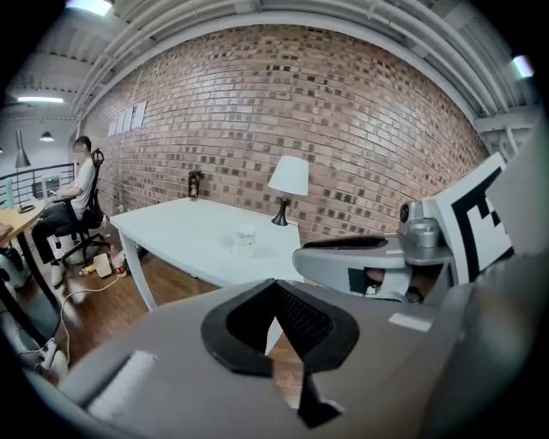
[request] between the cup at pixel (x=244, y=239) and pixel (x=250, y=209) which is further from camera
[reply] Pixel (x=250, y=209)
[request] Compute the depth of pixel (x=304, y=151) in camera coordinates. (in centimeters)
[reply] About 73.1 centimeters
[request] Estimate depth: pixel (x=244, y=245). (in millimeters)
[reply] About 367 millimeters
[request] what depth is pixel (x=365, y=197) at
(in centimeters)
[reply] About 75.3 centimeters
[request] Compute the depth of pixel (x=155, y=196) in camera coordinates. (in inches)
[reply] About 37.9 inches
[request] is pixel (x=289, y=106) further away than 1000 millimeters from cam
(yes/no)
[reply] No
